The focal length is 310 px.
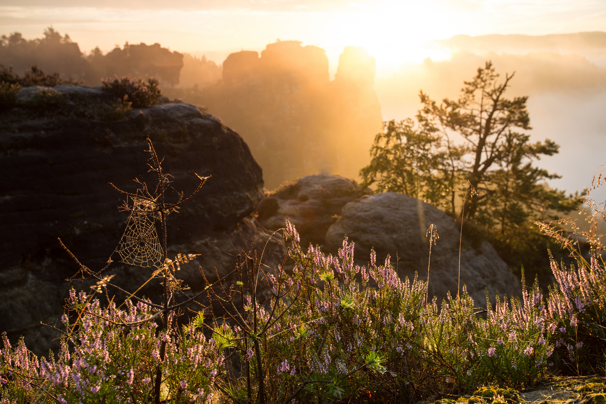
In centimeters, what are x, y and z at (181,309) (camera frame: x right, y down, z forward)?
(-118, 104, 303)

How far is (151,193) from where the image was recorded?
30.7 ft

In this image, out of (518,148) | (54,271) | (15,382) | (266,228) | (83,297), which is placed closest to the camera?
(83,297)

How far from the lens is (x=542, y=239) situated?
847 inches

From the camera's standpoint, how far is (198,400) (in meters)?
2.24

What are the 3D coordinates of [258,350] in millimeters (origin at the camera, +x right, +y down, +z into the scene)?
(-315, 1053, 2219)

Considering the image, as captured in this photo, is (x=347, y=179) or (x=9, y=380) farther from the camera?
(x=347, y=179)

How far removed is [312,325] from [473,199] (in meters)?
22.6

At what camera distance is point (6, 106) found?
9.36m

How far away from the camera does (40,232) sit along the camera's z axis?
8.42m

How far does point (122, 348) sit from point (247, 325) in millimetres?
970

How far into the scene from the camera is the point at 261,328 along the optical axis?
2.79 meters

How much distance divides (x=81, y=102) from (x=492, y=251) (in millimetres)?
21211

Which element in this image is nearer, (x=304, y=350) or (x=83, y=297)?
(x=83, y=297)

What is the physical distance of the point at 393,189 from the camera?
23531 mm

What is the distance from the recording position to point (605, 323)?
3.22m

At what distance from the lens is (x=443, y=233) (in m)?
16.5

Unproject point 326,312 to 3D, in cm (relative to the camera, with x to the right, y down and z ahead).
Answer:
(24, 114, 322)

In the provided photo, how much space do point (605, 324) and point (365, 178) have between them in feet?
65.2

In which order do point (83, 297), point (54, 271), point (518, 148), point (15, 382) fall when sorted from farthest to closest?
point (518, 148) > point (54, 271) > point (15, 382) > point (83, 297)

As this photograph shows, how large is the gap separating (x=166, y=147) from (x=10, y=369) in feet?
30.1

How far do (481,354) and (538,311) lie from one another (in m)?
1.42

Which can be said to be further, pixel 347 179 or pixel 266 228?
pixel 347 179
